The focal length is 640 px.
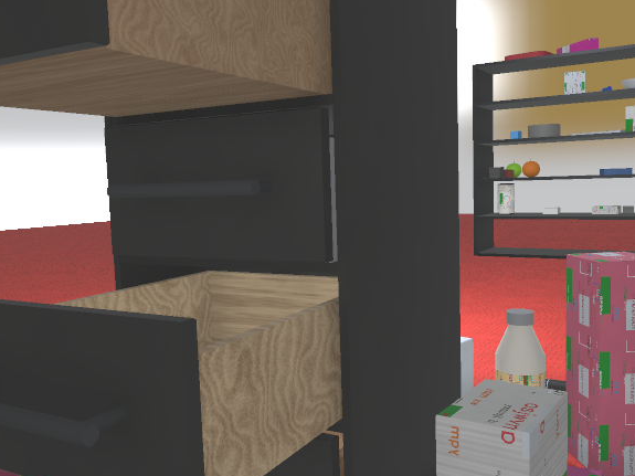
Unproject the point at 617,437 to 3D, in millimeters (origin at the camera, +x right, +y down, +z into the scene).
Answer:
(305, 203, 643)

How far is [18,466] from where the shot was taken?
408 millimetres

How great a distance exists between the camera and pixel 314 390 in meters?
0.45

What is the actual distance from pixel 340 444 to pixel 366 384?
0.26 metres

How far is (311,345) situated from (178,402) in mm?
134

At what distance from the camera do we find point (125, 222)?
0.56 meters

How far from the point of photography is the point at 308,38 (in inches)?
17.28

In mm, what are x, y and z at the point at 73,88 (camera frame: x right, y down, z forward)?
(-152, -93, 399)

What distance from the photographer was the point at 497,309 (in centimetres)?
148.1

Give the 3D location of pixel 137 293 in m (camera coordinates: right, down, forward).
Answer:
(-0.163, 0.050, 0.580)

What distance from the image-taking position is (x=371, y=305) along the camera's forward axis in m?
0.50

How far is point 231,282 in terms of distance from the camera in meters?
0.66

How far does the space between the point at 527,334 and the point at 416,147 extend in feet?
0.84

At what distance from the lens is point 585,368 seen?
663 millimetres

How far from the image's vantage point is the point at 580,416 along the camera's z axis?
0.68m

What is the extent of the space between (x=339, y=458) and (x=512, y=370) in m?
0.28
